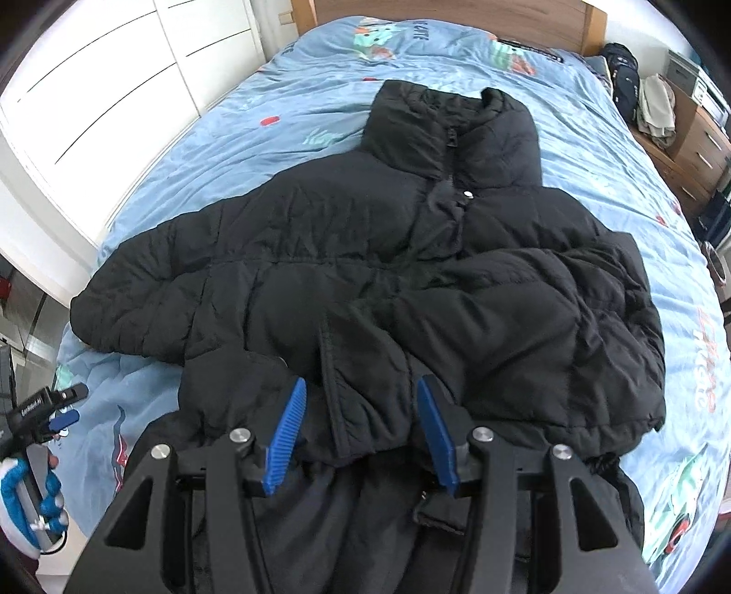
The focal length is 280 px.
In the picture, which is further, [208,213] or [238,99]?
[238,99]

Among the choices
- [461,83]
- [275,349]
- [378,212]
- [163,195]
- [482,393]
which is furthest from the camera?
[461,83]

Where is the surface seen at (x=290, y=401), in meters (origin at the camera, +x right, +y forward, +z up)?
(-0.025, 0.096, -0.034)

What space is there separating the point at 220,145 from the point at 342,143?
0.297 meters

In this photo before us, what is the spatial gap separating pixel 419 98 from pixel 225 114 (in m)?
0.579

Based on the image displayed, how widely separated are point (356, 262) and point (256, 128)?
465mm

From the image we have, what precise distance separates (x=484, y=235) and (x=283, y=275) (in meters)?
0.204

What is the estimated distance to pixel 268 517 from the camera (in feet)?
0.506

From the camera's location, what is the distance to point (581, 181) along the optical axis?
0.347 metres

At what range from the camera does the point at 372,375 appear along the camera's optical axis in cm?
18.3

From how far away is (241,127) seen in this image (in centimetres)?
50.9

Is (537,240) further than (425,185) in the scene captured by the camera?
No

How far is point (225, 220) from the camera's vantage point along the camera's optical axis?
31.2 cm

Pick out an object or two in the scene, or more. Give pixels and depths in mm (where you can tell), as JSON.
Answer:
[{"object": "blue cartoon-print bedsheet", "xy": [594, 136]}, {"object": "black puffer jacket", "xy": [389, 273], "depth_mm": 264}, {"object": "wooden headboard", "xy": [457, 9]}]

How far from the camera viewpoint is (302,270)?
0.887ft

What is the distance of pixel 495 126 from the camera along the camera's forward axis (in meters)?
0.264

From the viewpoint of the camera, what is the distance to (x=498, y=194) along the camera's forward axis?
27.6 cm

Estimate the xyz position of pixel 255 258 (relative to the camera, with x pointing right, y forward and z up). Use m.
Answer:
(-0.114, 0.287, 0.054)
